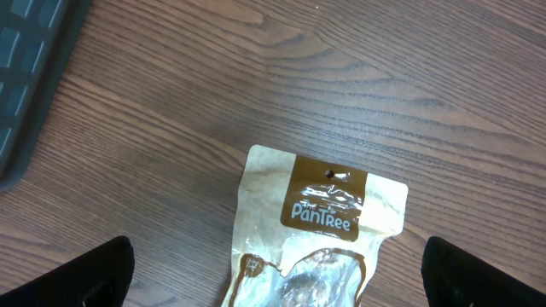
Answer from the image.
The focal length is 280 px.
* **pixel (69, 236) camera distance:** 0.27 m
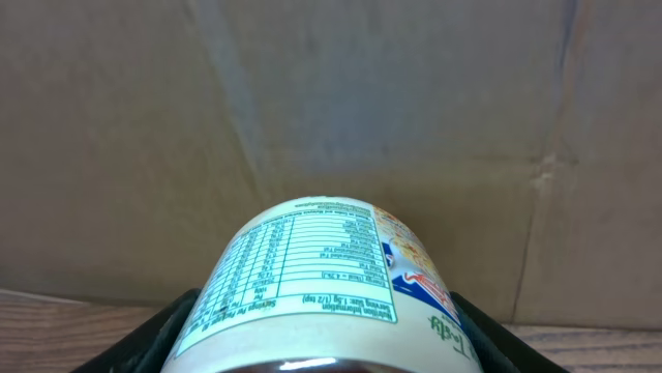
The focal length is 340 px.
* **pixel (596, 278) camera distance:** 0.19 m
